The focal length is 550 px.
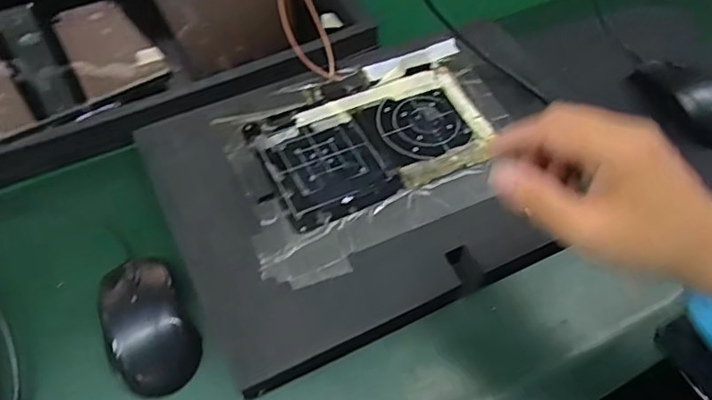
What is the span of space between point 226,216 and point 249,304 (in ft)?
0.263

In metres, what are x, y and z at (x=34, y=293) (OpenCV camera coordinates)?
(-0.255, 0.074, 0.423)

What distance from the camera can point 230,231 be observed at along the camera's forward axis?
1.423ft

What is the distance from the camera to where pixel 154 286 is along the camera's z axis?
1.318 feet

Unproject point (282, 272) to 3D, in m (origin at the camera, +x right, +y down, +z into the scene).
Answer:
(-0.057, 0.056, 0.416)

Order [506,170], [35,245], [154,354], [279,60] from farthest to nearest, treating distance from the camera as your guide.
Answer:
[279,60]
[35,245]
[154,354]
[506,170]

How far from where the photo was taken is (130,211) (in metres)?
0.464

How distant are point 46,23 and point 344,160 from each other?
0.470 meters

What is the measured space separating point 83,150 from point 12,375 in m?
0.204

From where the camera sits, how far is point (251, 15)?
61.8 cm

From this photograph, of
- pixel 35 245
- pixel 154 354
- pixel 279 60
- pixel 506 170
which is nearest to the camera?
pixel 506 170

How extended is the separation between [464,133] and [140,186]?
292mm

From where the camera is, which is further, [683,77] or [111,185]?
[683,77]

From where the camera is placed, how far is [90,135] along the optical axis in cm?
49.1

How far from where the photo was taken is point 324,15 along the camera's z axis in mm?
614

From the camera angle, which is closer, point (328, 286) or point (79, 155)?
point (328, 286)

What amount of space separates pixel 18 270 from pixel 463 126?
39.9 centimetres

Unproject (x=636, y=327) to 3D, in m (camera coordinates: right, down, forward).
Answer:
(0.204, 0.093, 0.397)

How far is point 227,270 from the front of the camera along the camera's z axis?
16.34 inches

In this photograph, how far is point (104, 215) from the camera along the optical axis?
1.520ft

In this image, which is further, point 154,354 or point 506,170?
point 154,354

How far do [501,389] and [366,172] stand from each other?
207 millimetres

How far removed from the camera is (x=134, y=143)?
0.477 metres
